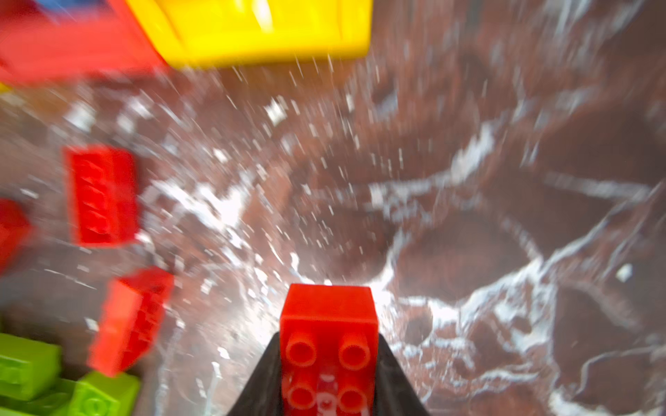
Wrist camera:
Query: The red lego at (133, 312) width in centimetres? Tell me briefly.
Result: Just about 4.1 cm.
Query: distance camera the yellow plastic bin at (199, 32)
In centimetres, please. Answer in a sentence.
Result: The camera is 12.7 cm from the yellow plastic bin at (199, 32).
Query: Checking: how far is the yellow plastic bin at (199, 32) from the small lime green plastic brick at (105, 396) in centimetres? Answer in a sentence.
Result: The distance is about 24.5 cm.
